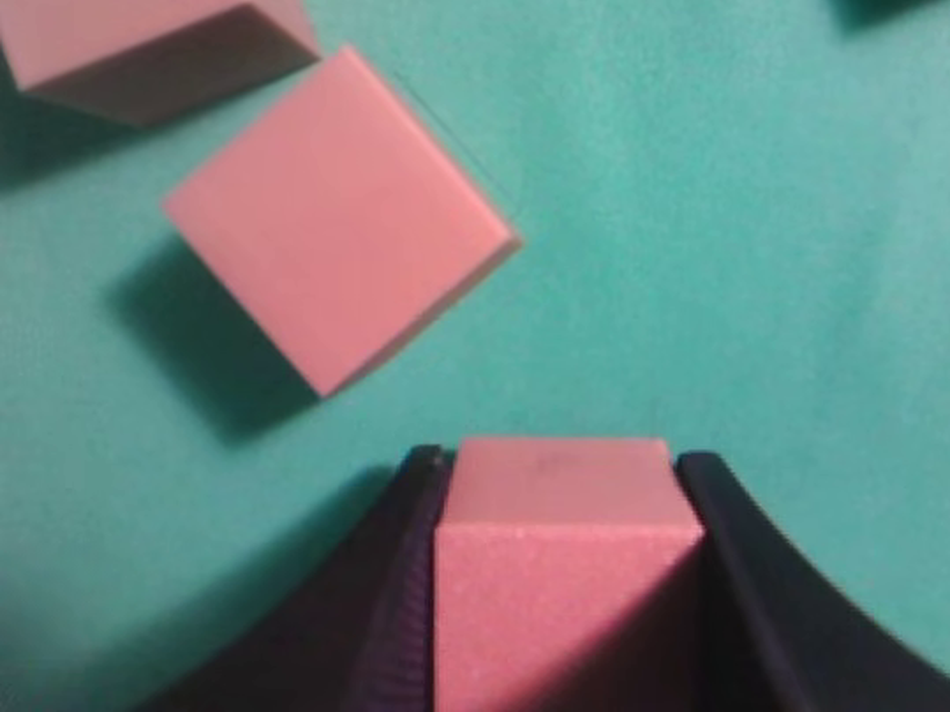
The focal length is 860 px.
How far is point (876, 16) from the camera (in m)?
0.131
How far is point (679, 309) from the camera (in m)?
0.132
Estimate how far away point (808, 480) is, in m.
0.132
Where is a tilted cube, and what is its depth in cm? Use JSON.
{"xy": [337, 219], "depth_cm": 10.2}
